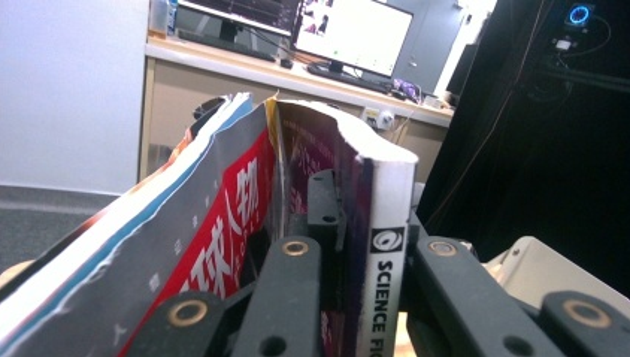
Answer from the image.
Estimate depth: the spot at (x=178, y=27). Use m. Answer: About 1.5 m.
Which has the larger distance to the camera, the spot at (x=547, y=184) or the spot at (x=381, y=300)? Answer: The spot at (x=547, y=184), it's more distant.
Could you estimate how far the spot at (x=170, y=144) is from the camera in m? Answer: The camera is 1.4 m from the spot at (x=170, y=144).
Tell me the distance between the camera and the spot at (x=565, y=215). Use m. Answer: Its depth is about 1.3 m.
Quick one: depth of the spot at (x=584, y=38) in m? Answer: I'd say 1.3 m.
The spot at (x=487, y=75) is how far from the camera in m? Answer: Maybe 1.4 m.
